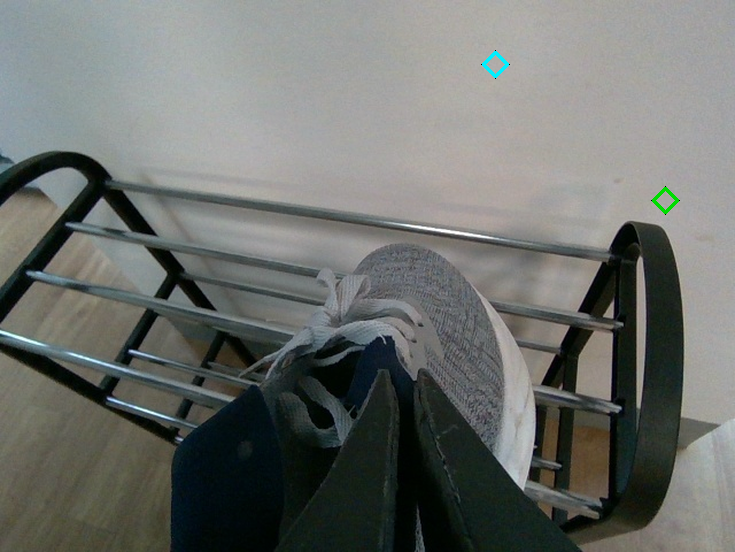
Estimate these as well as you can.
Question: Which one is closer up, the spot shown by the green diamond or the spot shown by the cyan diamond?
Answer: The nearer one is the spot shown by the cyan diamond.

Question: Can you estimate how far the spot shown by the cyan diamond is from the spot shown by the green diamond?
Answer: Around 6.6 in.

